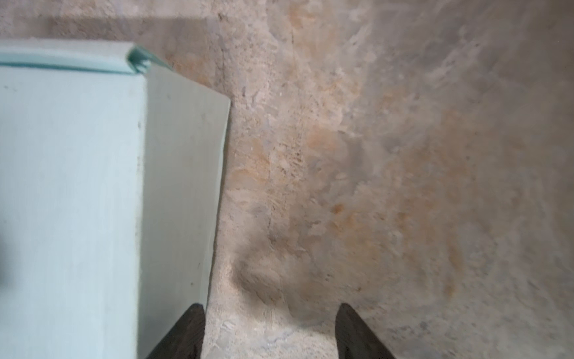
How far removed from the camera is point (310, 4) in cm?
9.8

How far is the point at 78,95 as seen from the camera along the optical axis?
0.071 m

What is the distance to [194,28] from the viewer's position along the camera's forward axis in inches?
4.11

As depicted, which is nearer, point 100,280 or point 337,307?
point 100,280

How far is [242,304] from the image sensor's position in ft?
0.360

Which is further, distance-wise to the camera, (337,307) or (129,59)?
(337,307)

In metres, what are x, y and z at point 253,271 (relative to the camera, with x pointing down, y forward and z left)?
(0.043, 0.108, 0.017)

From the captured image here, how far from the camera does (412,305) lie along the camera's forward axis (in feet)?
0.331

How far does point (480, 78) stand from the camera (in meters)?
0.094

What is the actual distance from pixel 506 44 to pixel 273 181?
0.099 meters

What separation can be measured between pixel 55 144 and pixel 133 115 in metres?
0.035

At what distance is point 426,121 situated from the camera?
97 mm

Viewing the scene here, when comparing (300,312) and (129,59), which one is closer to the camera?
(129,59)

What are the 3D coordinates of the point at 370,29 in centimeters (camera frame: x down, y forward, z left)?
(-5.6, 9.7, -3.3)

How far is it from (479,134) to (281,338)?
11.9 cm

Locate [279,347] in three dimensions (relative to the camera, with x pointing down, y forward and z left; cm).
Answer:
(7.9, 10.9, 0.4)

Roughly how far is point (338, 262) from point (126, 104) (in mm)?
102

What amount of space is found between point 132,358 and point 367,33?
5.76 inches

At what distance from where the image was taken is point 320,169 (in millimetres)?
102

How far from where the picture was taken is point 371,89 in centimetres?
9.8

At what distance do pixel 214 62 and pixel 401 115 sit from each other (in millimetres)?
86
